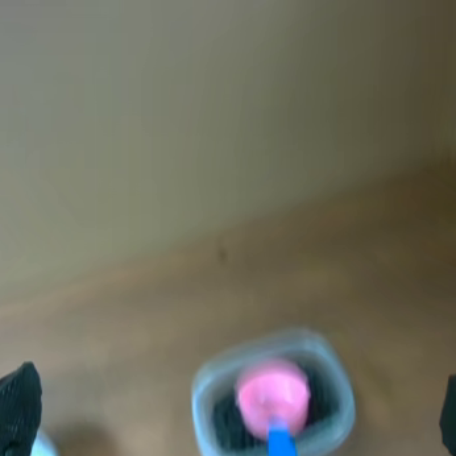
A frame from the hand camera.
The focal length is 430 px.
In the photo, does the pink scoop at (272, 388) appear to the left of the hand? no
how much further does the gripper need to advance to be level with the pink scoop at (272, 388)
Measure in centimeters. Still 28.0 cm.
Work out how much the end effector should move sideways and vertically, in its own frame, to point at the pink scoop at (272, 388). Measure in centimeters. It's 2.3 cm right and 27.0 cm down.
